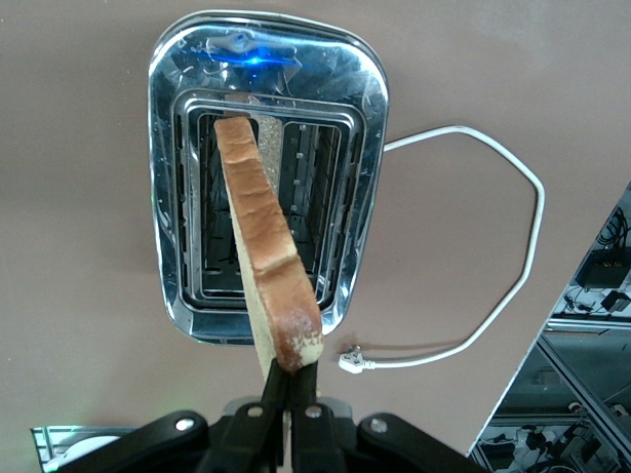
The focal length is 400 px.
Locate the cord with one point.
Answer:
[516,287]

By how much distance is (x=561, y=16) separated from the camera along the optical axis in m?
0.404

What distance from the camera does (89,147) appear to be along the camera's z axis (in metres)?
0.414

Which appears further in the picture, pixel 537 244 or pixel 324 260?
pixel 537 244

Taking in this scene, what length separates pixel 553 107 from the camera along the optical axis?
45.1cm

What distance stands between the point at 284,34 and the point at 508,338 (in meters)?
0.596

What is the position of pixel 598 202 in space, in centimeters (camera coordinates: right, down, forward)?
(38.1, -4.6, 52.3)

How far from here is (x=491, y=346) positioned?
2.095 ft

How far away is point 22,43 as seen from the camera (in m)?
0.363

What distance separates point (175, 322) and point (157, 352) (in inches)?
11.14

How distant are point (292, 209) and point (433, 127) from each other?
20.9cm

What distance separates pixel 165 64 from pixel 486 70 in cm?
34.4

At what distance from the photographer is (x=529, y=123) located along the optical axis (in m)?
0.457

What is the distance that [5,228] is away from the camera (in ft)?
1.463

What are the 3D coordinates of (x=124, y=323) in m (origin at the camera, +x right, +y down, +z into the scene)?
(-0.254, 0.116, 0.530)

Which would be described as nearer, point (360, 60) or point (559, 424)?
point (360, 60)

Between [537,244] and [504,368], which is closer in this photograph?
[537,244]

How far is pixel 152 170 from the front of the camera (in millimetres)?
256

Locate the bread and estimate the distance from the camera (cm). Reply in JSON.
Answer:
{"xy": [262, 241], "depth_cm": 16.0}
